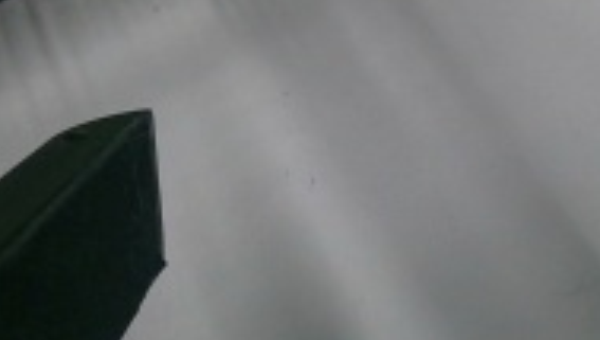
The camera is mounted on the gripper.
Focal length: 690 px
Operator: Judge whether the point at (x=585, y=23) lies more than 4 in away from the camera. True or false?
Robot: true
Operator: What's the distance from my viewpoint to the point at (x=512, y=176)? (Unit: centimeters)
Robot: 12.9 cm
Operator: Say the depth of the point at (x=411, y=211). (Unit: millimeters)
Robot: 131 mm
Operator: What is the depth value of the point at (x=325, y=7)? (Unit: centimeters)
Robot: 15.2 cm
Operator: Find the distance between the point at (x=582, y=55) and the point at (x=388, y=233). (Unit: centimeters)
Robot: 5.5 cm
